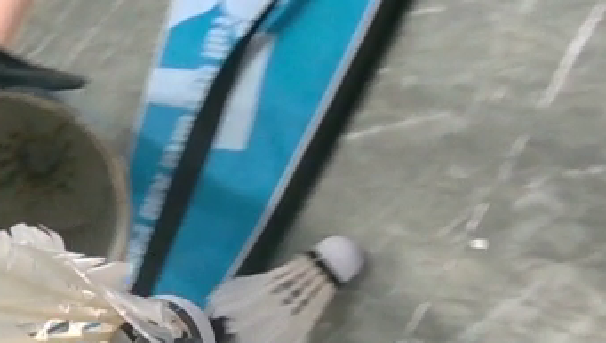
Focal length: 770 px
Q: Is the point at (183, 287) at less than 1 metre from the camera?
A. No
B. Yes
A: B. Yes
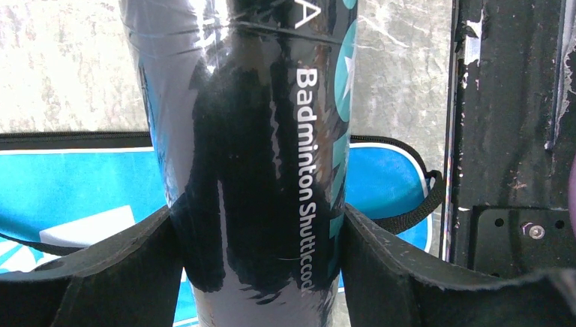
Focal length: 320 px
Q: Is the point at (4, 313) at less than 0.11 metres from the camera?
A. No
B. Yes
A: B. Yes
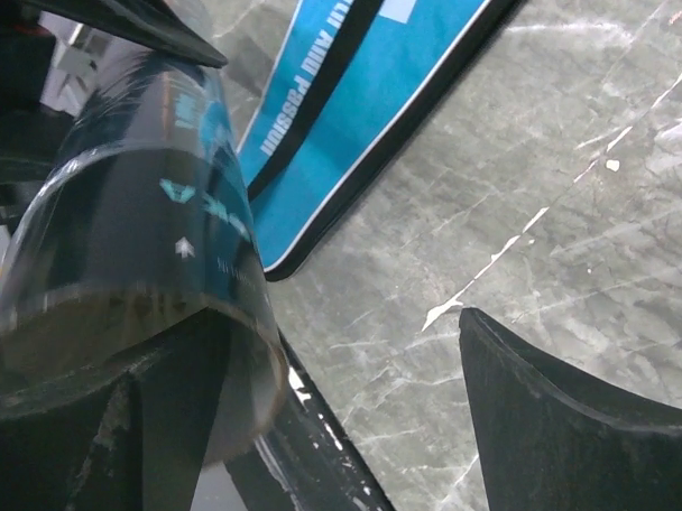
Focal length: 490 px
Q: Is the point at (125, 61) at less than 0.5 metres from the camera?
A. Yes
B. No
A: A. Yes
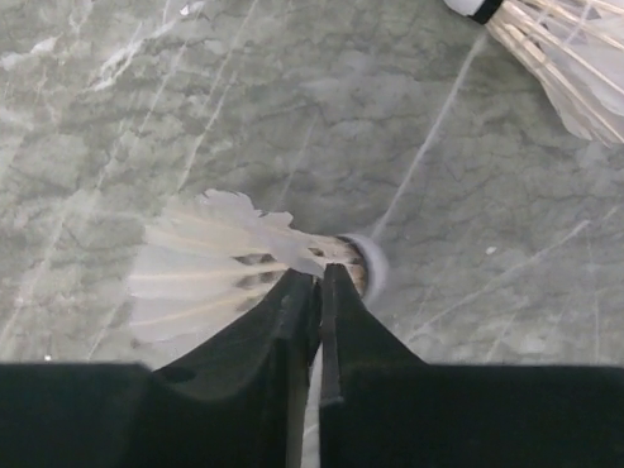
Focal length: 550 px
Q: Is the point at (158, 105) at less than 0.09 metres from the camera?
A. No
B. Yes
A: A. No
